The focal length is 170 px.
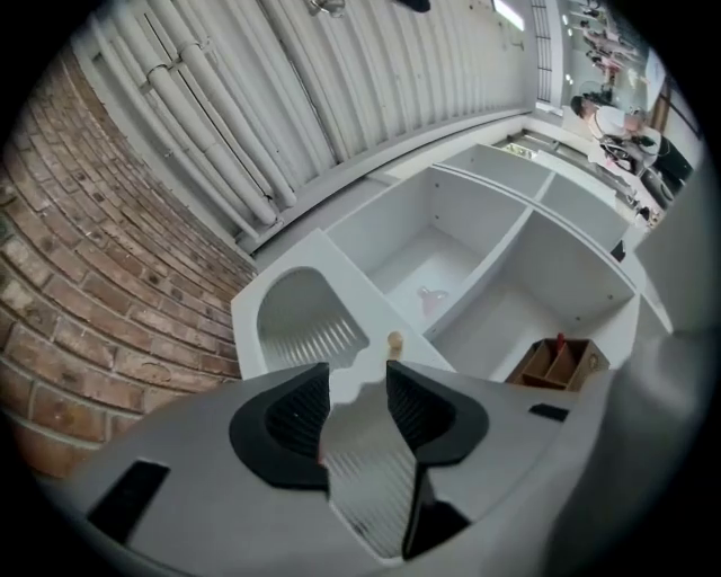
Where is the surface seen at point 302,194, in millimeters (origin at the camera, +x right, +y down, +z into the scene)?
(-388, -619, 1067)

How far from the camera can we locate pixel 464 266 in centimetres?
49.5

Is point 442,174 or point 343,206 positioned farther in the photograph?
point 343,206

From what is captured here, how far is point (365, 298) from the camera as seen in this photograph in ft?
0.852

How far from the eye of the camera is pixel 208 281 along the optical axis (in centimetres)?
48.7

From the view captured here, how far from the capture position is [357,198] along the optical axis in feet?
3.454

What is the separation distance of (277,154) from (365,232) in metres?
1.000

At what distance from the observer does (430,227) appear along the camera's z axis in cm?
61.1

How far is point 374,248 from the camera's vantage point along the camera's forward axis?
529 mm

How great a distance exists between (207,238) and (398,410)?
0.943 m

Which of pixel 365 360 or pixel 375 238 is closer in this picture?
pixel 365 360

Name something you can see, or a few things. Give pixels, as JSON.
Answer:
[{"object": "door", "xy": [304, 327]}]

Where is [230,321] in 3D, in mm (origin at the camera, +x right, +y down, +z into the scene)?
(-422, 126, 476)

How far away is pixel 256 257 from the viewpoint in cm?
105.8

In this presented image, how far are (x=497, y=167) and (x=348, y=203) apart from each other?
841 millimetres

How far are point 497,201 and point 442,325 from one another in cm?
33.7

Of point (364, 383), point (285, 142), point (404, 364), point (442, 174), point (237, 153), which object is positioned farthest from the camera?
point (285, 142)

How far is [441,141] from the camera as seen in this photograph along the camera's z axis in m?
1.200
